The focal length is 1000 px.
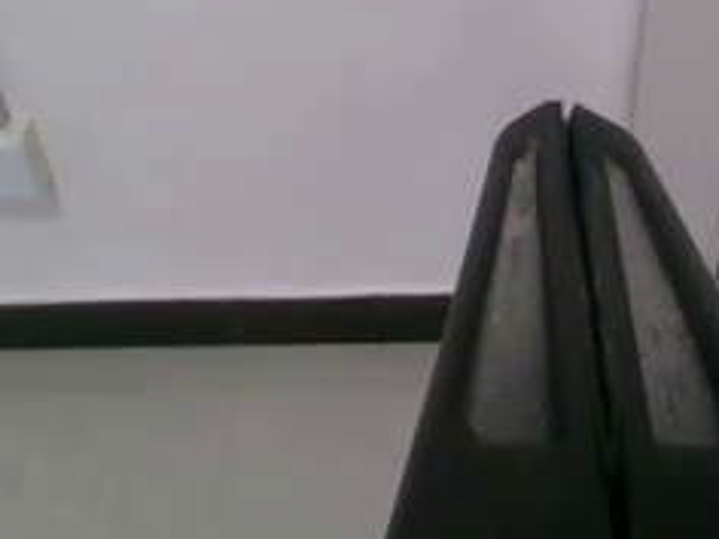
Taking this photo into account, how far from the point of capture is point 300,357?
939 mm

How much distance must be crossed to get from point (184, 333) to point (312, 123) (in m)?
0.27

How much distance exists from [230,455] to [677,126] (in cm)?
49.0

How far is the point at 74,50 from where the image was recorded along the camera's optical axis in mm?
735

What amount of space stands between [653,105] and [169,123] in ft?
1.21

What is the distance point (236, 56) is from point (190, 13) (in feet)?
0.15

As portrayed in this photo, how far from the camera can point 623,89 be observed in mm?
734

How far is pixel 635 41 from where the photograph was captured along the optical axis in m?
0.70

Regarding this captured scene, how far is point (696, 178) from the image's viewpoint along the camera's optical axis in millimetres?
549

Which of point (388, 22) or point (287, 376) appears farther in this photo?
point (287, 376)

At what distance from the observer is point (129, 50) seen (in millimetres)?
732

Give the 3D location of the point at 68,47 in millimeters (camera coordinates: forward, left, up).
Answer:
(735, 208, 163)

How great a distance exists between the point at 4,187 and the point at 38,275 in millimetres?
121

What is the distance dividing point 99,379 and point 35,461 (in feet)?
0.29

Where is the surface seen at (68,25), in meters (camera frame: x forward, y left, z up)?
(0.720, 0.205, 0.175)

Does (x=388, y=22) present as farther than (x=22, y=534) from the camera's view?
No

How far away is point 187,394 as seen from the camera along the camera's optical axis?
92.5 centimetres

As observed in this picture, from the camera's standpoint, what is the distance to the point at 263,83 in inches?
29.45

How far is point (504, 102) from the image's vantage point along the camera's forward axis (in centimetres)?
74.4

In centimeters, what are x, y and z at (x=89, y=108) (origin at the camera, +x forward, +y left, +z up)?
(77.2, 20.2, 12.4)
